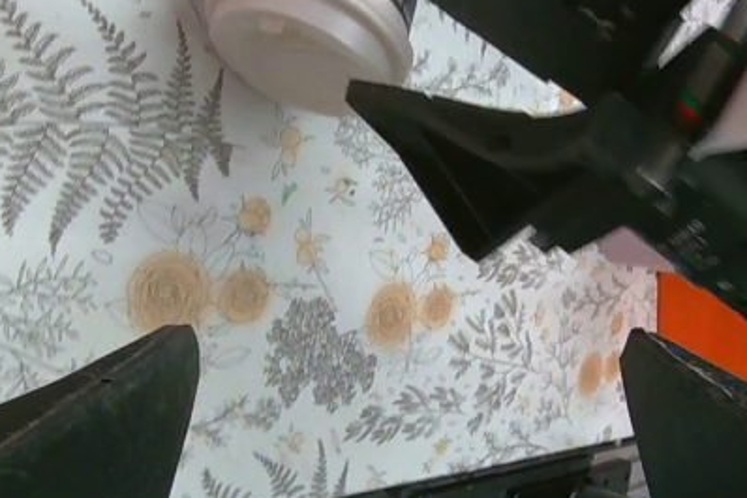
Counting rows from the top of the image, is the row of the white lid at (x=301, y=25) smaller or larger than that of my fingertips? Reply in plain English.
The row number is smaller for the white lid at (x=301, y=25).
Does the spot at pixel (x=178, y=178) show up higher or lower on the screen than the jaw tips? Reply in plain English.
The spot at pixel (x=178, y=178) is higher in the frame.
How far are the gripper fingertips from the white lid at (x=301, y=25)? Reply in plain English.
roughly 0.173 metres
